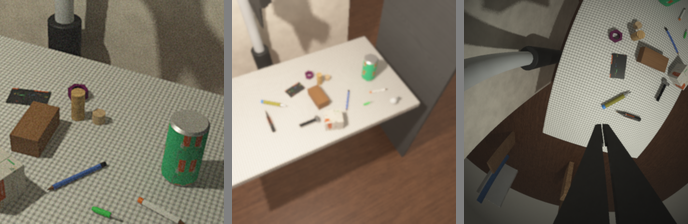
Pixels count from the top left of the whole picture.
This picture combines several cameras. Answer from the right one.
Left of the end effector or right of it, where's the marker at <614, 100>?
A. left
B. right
B
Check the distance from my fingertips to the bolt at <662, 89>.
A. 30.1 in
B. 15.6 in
B
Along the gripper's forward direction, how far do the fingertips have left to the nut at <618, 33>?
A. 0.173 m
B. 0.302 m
B
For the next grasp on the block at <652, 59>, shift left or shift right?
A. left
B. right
B
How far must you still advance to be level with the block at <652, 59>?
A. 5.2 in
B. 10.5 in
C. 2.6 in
B
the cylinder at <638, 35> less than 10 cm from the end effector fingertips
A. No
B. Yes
A
